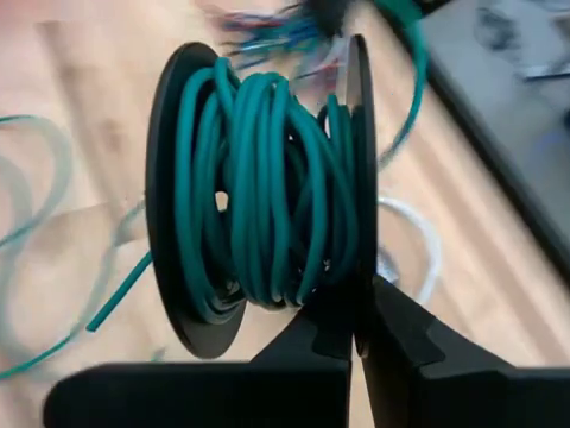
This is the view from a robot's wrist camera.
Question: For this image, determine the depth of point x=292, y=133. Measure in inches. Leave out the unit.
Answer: 3.7

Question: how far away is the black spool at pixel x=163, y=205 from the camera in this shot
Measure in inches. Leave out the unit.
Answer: 3.4

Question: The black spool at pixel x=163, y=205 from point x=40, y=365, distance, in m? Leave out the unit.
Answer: 0.178

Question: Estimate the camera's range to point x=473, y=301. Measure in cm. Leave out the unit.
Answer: 31.6

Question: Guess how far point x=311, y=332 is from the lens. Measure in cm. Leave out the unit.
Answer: 6.7

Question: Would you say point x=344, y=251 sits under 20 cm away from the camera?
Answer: Yes

